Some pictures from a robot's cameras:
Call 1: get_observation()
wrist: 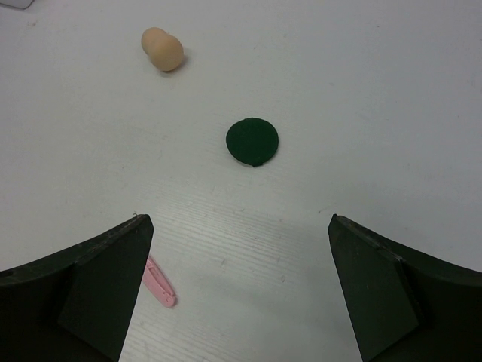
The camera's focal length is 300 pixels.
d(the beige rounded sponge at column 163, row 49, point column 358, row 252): 29.1 centimetres
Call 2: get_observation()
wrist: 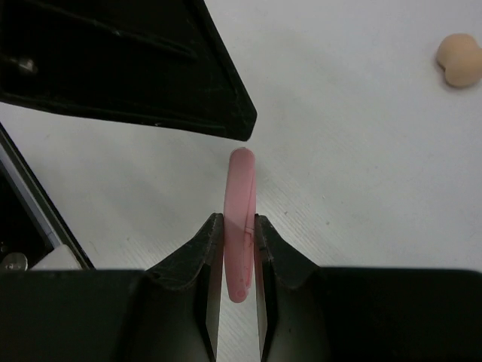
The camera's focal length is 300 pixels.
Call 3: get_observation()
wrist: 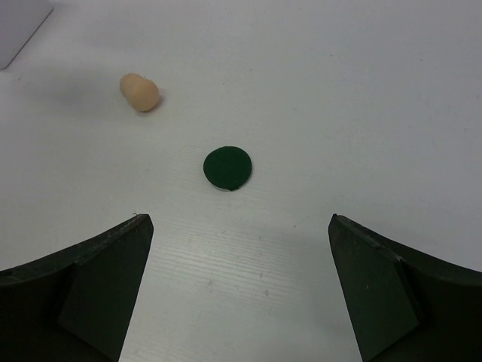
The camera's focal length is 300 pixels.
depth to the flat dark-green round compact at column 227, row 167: 31.8 centimetres
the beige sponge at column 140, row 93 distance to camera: 34.5 centimetres
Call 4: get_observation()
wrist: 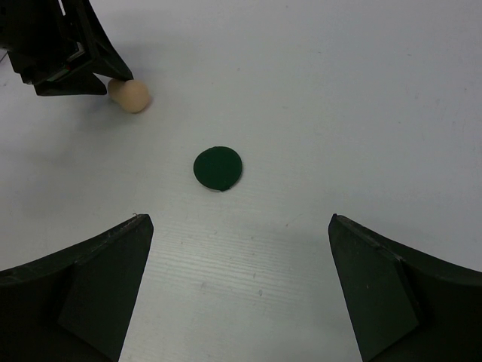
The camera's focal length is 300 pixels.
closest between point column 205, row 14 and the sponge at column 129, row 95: The sponge at column 129, row 95
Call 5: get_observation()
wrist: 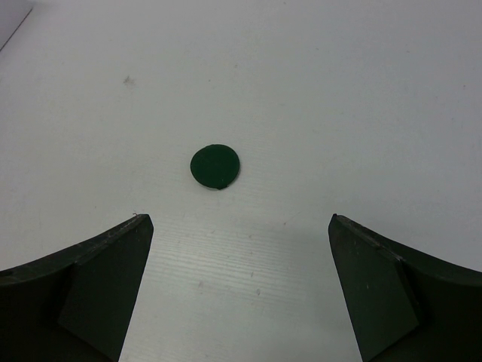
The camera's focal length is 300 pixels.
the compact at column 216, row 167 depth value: 31.2 centimetres
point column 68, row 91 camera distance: 38.8 centimetres
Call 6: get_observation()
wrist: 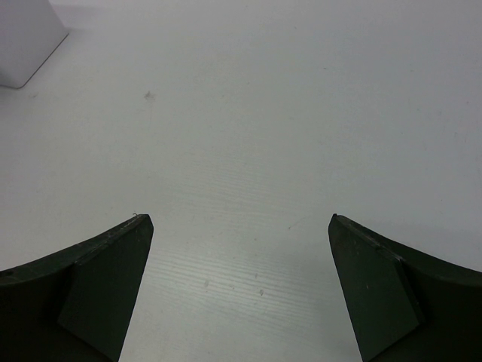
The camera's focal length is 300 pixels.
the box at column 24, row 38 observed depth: 44.4 centimetres
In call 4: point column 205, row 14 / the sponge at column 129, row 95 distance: 18.5 centimetres
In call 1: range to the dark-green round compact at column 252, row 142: 29.3 centimetres
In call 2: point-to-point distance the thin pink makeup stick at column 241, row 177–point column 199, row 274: 7.5 centimetres
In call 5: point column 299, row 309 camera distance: 25.5 centimetres
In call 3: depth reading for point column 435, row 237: 27.3 centimetres
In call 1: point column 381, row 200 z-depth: 26.8 centimetres
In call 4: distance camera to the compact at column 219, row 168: 31.5 centimetres
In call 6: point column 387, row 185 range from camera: 30.5 centimetres
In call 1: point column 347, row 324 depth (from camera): 23.7 centimetres
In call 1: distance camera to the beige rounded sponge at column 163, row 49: 31.4 centimetres
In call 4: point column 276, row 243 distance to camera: 28.3 centimetres
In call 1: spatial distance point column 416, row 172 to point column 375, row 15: 19.7 centimetres
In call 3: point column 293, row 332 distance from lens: 25.2 centimetres
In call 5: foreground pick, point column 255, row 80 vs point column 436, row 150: Point column 436, row 150
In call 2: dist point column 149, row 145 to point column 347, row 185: 20.9 centimetres
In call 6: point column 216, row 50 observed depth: 44.6 centimetres
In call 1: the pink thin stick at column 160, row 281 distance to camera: 26.0 centimetres
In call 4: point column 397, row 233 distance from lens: 27.5 centimetres
